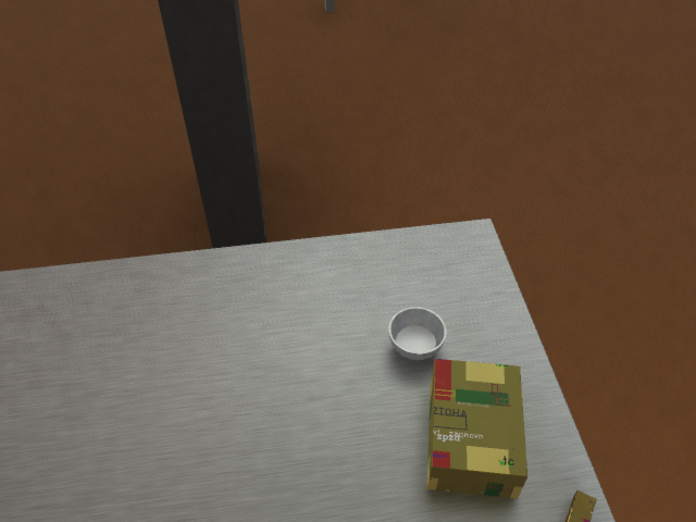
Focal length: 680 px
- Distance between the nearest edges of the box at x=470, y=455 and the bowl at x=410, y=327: 2.8 centimeters
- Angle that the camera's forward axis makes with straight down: 42°
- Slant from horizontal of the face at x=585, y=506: 0°
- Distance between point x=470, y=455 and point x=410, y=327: 25.8 centimeters
